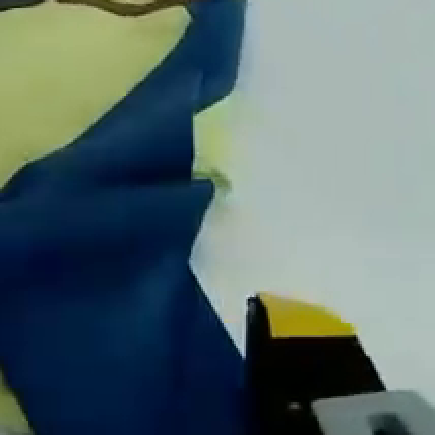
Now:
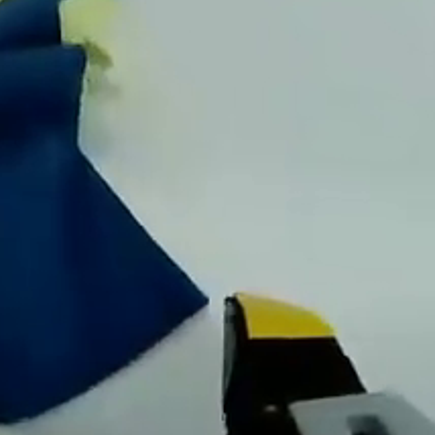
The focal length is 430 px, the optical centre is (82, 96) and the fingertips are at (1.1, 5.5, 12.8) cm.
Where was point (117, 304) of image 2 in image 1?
[202, 415]
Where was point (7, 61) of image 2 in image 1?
[142, 194]
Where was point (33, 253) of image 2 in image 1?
[141, 368]
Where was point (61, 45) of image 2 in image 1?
[192, 177]
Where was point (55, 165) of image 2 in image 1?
[172, 289]
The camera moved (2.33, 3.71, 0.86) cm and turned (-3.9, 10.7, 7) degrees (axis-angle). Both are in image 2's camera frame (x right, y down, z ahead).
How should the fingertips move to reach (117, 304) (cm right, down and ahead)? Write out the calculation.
Same point in image 1: (202, 415)
Lens distortion: too large to triangulate
Estimated depth ~ 13.1 cm
Right of the camera ~ 1.2 cm
Down from the camera ~ 6.9 cm
From the fingertips = (right, down, depth) - fingertips = (1.2, 6.9, 13.1) - (1.1, 5.5, 12.8) = (0.1, 1.4, 0.3) cm
Is that point where the fingertips would close? maybe
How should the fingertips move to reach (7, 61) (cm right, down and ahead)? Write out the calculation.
Same point in image 1: (142, 194)
Lens distortion: small
Without the rotation = (142, 194) rotated by (3.9, -10.7, -7) degrees = (71, 160)
Parallax in y = 160 - 61 = 99 px
Pixels from centre = 160 - 96 = 64 px
Depth = (focal length * move down - pixels from centre * move ahead) / parallax = (430 * 3.71 - 64 * 0.86) / 99 = (1595.3 - 55.04) / 99 = 1540.26 / 99 = 15.6 cm
Right of the camera = (x - centre x) * depth / focal length = (7 - 82) * 15.6 / 430 = -2.7 cm
Down from the camera = (y - centre y) * depth / focal length = (61 - 96) * 15.6 / 430 = -1.3 cm
From the fingertips = (right, down, depth) - fingertips = (-2.7, -1.3, 15.6) - (1.1, 5.5, 12.8) = (-3.8, -6.8, 2.8) cm
Is that point where the fingertips would close? no
